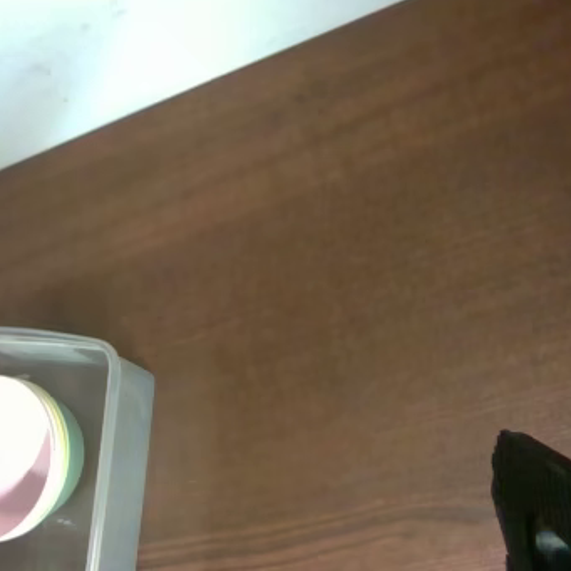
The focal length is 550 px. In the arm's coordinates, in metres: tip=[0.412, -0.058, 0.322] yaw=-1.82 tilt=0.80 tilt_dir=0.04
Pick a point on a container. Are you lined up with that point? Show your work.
Container: at (97, 511)
Spot straight below the gripper: (338, 458)
Gap right in the picture ≈ -0.151 m
Gap up in the picture ≈ -0.033 m
Picture right, in the arm's axes = (cos(yaw), sin(yaw)) = (cos(-1.82), sin(-1.82)) = (-0.247, -0.969)
Picture up, in the arm's axes = (-sin(yaw), cos(yaw)) = (0.969, -0.247)
Move = gap right × picture right + gap up × picture up = -0.151 × (-0.247, -0.969) + (-0.033) × (0.969, -0.247) = (0.005, 0.154) m
Target = tip + move = (0.412, -0.058) + (0.005, 0.154) = (0.417, 0.096) m
Distance to move = √(0.005² + 0.154²) = 0.154 m
Lined up (within 0.02 m)? 0.154 ≥ 0.02, so no
